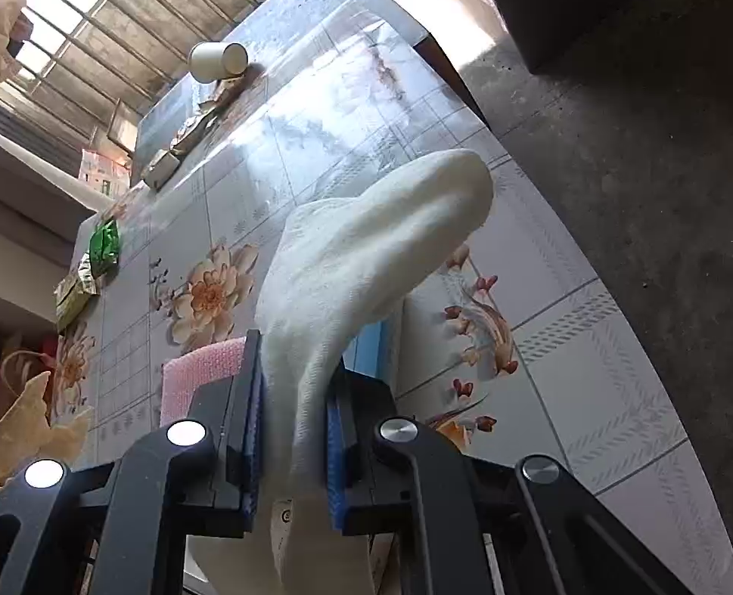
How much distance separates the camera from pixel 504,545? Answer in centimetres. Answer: 7.0 cm
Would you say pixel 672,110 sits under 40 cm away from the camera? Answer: no
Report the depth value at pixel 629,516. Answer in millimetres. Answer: 171 mm
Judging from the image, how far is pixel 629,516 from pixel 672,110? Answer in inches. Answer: 30.9 in
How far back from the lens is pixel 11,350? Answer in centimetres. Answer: 105.4 cm
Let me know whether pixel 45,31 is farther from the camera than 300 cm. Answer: no
